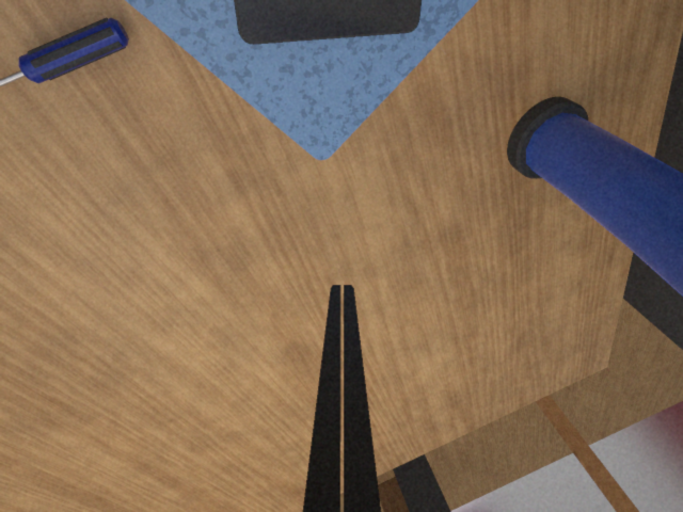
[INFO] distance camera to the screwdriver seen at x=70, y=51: 0.294 metres
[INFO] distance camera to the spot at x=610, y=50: 0.445 metres
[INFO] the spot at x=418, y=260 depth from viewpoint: 0.554 metres
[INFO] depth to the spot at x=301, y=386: 0.648 metres
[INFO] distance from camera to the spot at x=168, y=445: 0.639 metres
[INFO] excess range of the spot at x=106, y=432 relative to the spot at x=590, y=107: 0.096 metres
